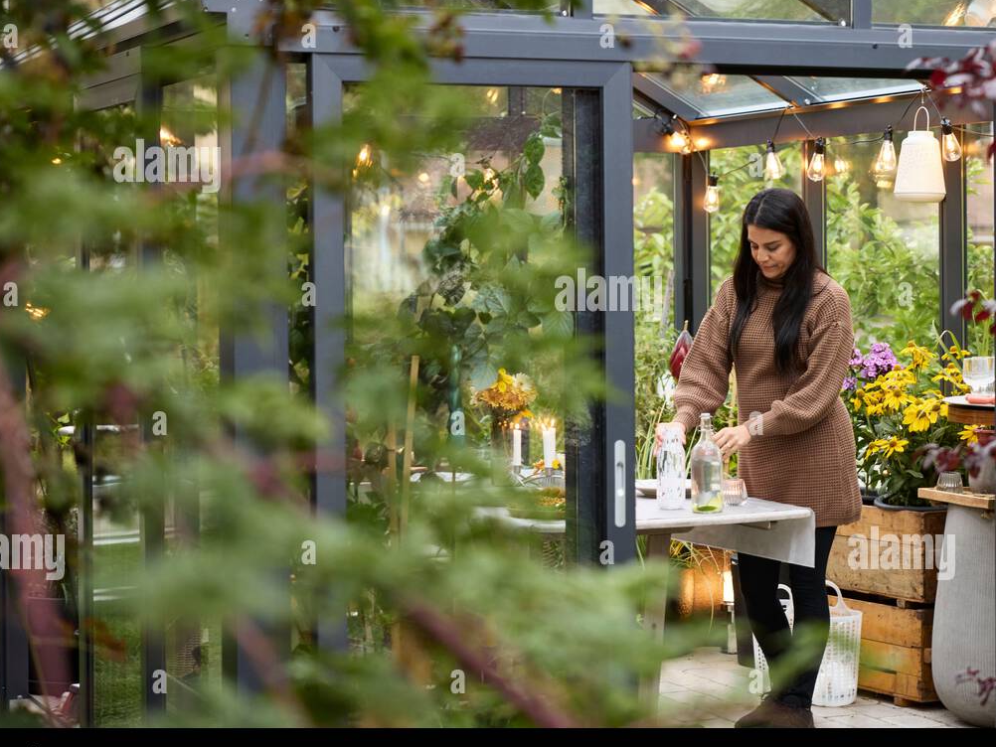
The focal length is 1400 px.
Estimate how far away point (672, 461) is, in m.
4.555
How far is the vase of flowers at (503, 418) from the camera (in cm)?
363.9
